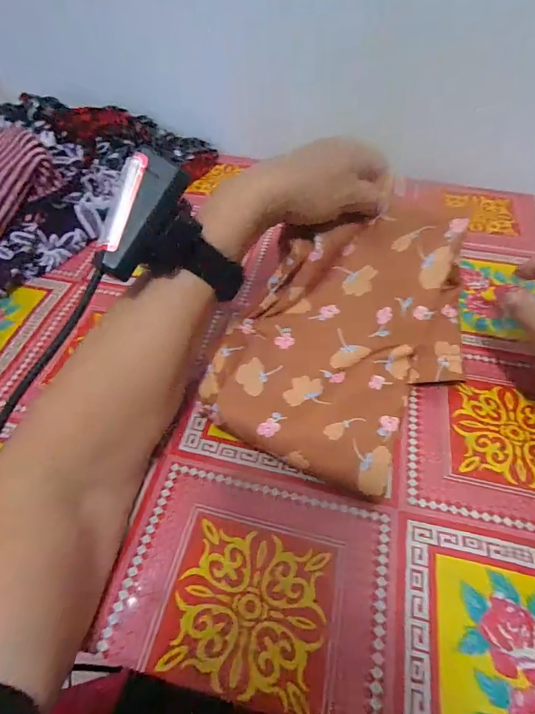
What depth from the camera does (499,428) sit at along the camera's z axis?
282 millimetres

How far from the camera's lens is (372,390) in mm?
272

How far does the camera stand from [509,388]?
303mm

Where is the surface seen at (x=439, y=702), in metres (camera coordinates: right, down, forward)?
(0.087, 0.174, 0.192)

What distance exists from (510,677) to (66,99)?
869mm

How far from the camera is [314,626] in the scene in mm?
214

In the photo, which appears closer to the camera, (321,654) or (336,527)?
(321,654)

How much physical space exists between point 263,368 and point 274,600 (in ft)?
0.477

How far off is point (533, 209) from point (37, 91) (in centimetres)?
73.1

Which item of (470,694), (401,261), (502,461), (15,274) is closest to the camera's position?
(470,694)

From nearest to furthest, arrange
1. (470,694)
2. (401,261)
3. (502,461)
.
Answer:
(470,694)
(502,461)
(401,261)

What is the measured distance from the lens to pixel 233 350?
28.7cm

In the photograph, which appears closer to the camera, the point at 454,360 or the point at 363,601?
the point at 363,601

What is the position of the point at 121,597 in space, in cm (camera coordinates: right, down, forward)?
(-8.5, 14.0, 22.1)

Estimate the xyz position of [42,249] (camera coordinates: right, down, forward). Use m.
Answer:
(-0.232, -0.111, 0.392)

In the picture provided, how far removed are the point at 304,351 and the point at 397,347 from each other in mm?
69

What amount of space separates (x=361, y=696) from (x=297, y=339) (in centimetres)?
21.6

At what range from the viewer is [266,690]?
0.642ft

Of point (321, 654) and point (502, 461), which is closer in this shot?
point (321, 654)

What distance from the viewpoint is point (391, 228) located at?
0.991 ft

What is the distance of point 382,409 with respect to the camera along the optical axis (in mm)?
268

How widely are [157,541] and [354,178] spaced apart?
0.908 feet

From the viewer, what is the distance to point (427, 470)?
26.5 centimetres
